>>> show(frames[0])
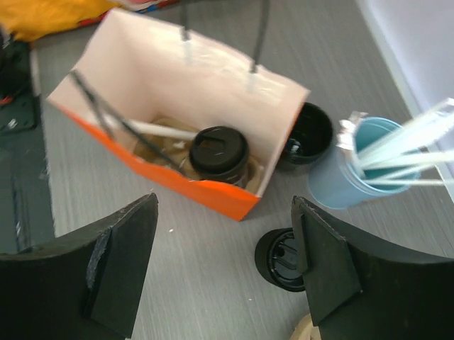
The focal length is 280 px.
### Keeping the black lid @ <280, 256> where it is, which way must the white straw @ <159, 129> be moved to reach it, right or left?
right

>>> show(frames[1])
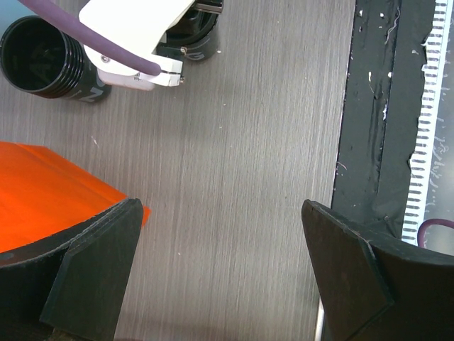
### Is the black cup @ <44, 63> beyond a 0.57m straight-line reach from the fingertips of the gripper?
no

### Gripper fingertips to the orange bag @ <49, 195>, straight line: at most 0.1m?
no

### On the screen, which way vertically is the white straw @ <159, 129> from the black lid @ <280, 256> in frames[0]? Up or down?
up

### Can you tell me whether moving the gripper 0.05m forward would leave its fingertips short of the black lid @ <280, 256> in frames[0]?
yes

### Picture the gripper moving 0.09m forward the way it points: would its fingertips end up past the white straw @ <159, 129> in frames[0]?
no

